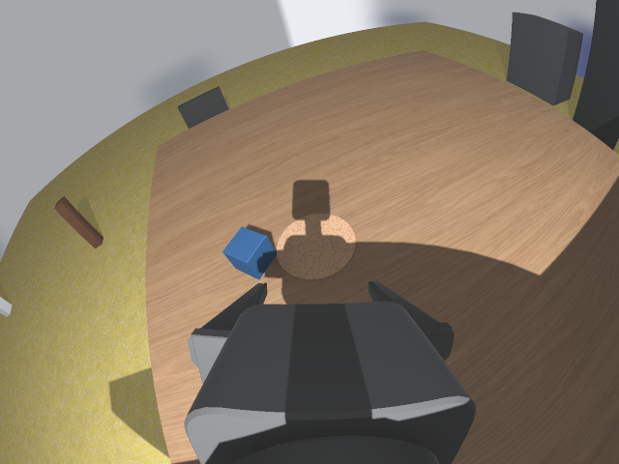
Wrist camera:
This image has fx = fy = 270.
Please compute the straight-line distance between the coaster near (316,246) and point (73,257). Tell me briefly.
~233.8 centimetres
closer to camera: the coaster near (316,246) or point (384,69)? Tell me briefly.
The coaster near (316,246), by the look of it.
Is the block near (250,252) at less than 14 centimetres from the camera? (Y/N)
N
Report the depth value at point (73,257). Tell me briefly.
The camera is 162.0 centimetres from point (73,257).
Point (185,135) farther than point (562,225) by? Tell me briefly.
Depth difference is 39.7 centimetres.
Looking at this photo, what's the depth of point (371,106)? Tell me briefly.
It's roughly 52.7 centimetres from the lens.
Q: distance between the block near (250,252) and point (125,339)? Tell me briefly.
Around 127.5 centimetres.
